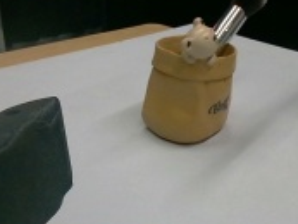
Operator: Taking depth into account, what's the distance between the small tan sack-shaped pot near column 190, row 95 and the makeup brush near column 241, row 2?
A) 89 mm
B) 152 mm
Robot: A
Operator: Need depth of the makeup brush near column 241, row 2 from the camera.
A) 442 mm
B) 307 mm
C) 635 mm
D) 214 mm
Robot: B
Operator: So how far away from us is the small tan sack-shaped pot near column 190, row 95 in this picture?
A) 696 mm
B) 465 mm
C) 208 mm
D) 311 mm
Robot: D
Operator: Point column 76, row 221 is how far from the camera?
A) 71 mm
B) 246 mm
C) 132 mm
D) 455 mm
Robot: B
Operator: Estimate the camera's range to point column 293, row 29.
A) 879 mm
B) 445 mm
Robot: A
Operator: Tell me how far into the scene point column 224, row 145 sits, measured from the camera.
A) 334 mm
B) 199 mm
Robot: A
Operator: Does the camera see point column 185, row 219 from a shorter distance than point column 269, row 48?
A) No
B) Yes
Robot: B
